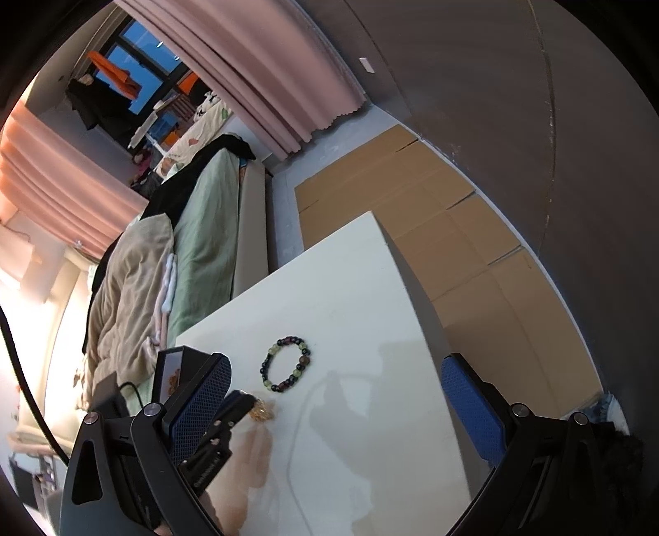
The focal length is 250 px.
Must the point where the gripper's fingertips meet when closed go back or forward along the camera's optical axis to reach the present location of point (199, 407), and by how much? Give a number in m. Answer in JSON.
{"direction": "back", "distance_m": 0.052}

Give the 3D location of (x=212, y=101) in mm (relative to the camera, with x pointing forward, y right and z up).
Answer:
(1163, -763, 1152)

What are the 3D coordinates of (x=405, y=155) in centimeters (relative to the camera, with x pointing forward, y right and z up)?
(97.0, 31.6, 55.8)

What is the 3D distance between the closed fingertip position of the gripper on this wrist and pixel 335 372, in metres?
0.107

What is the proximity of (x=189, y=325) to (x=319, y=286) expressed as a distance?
1.292 feet

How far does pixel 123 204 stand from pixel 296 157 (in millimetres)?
1405

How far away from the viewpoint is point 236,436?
0.255 meters

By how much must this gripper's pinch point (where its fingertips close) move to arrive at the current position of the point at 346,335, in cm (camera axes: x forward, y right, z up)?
(10.8, 1.1, -1.2)

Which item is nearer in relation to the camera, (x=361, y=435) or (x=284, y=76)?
(x=361, y=435)

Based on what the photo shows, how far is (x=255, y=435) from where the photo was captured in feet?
0.793

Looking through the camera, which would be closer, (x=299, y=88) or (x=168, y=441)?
(x=168, y=441)

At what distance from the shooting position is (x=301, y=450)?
206 mm

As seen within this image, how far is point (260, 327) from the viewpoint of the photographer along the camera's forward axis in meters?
0.311

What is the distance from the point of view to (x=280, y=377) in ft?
0.850

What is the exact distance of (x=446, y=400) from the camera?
159mm

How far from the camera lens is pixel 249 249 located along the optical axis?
0.892 metres

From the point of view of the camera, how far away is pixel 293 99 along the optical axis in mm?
1211

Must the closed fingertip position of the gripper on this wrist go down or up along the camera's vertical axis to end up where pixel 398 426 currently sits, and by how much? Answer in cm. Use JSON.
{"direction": "down", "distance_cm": 7.4}

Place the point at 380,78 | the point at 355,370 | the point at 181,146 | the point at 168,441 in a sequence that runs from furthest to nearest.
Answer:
the point at 181,146 > the point at 380,78 > the point at 355,370 > the point at 168,441

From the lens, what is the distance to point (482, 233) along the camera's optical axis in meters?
0.643

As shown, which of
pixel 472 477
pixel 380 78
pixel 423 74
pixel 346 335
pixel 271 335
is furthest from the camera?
pixel 380 78

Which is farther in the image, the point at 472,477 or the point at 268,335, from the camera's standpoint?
the point at 268,335

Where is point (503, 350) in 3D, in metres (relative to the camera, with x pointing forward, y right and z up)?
(0.489, 0.403, -0.157)

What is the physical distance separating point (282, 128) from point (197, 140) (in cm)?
60.6

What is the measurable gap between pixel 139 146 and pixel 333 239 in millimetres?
2725

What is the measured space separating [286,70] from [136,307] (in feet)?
4.570

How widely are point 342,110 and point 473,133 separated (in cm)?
110.4
